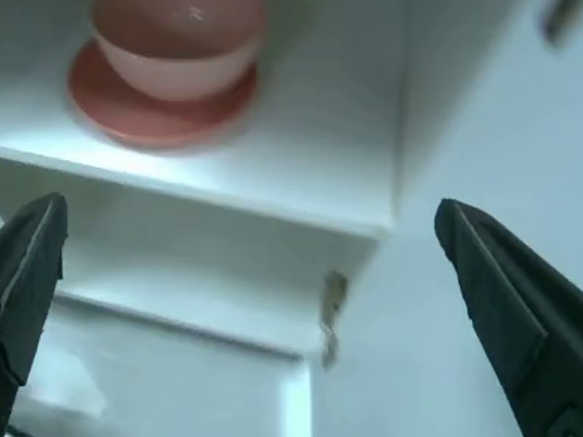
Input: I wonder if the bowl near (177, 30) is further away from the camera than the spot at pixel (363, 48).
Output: No.
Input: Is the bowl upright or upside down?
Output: The bowl is upright.
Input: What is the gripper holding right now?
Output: The gripper is not holding anything.
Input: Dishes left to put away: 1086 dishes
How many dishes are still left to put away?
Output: 1086 dishes
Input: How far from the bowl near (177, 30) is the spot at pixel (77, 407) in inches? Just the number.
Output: 20.4
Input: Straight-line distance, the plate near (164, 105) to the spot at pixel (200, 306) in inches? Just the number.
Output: 11.8
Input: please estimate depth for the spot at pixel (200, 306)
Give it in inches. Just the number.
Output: 24.7
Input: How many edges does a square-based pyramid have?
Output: A square-based pyramid has eight edges.
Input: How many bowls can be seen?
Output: One bowl
